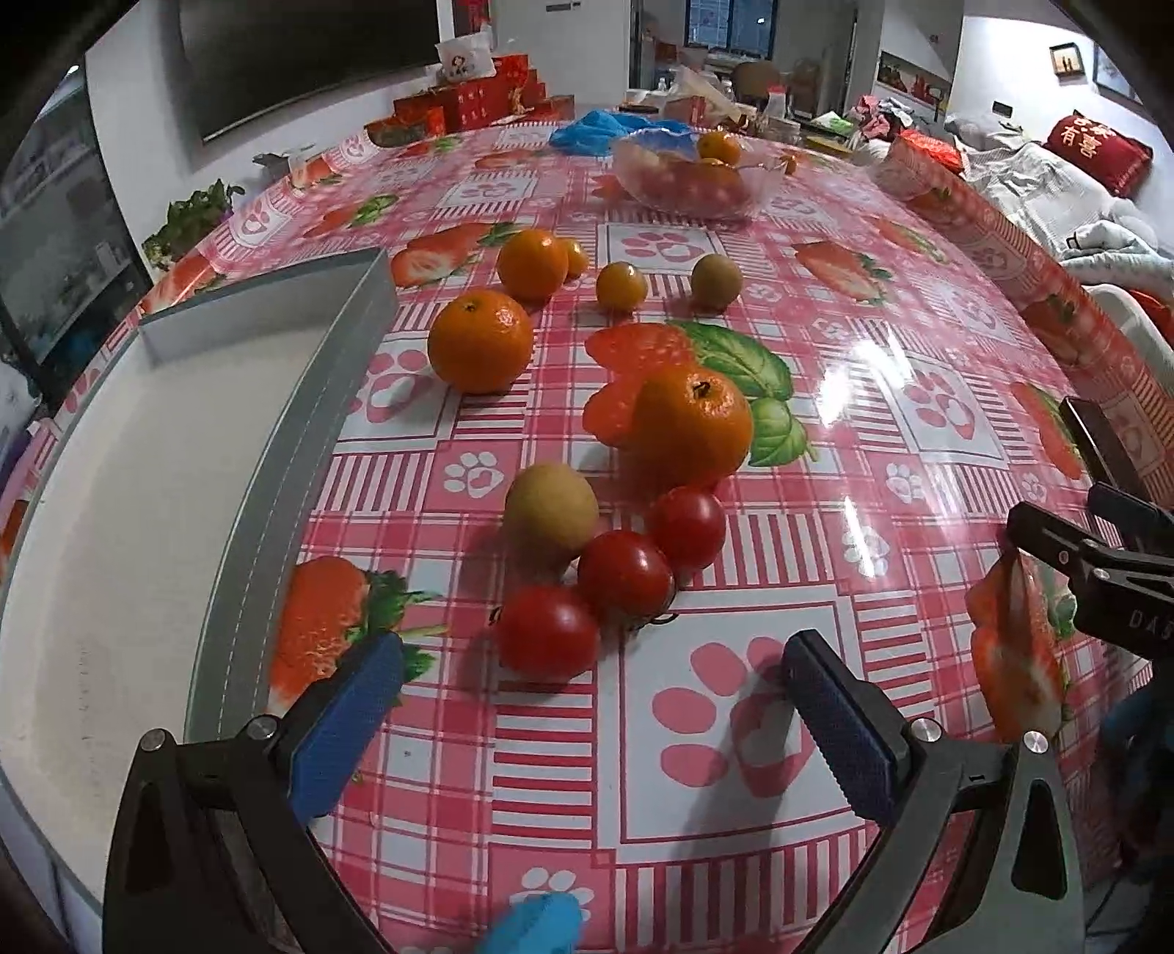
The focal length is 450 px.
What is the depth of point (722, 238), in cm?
24.4
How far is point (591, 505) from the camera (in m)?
0.115
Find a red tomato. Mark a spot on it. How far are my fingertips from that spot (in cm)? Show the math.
Where the fingertips would meet: at (590, 620), depth ≈ 13.1 cm
Red tomato: at (625, 574), depth ≈ 10.5 cm
Ahead = object depth - fingertip depth = 10.5 - 13.1 = -2.6 cm
Right of the fingertips ≈ 0.8 cm
Down from the fingertips ≈ -1.8 cm
Straight-line distance = √(ahead² + right² + down²) = √((-2.6)² + 0.8² + (-1.8)²) = 3.3 cm
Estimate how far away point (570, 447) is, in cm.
14.9
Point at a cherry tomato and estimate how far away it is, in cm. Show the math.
Pixel: (544, 630)
Opposite edges: (492, 632), (599, 632)
Span in pixels = 599 - 492 = 107 px
Real span ≈ 2.5 cm
Depth = focal length · real span / span in pixels = 450 · 2.5 / 107 = 10.5 cm
